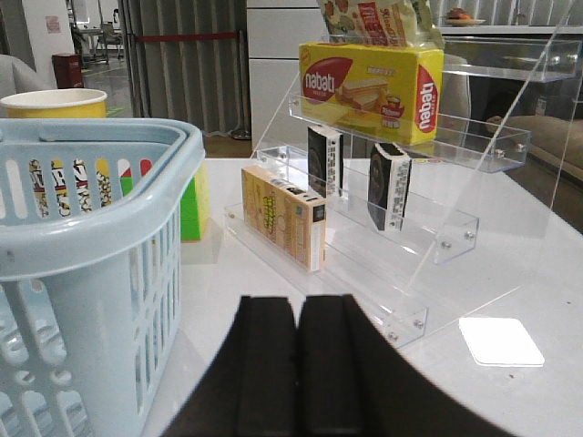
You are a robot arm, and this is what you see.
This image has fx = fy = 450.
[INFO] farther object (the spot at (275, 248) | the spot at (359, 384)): spot at (275, 248)
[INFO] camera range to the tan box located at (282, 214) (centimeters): 51.2
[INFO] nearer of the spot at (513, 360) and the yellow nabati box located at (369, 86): spot at (513, 360)
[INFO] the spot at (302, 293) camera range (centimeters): 46.8
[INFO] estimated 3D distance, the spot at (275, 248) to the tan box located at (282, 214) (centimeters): 5.4
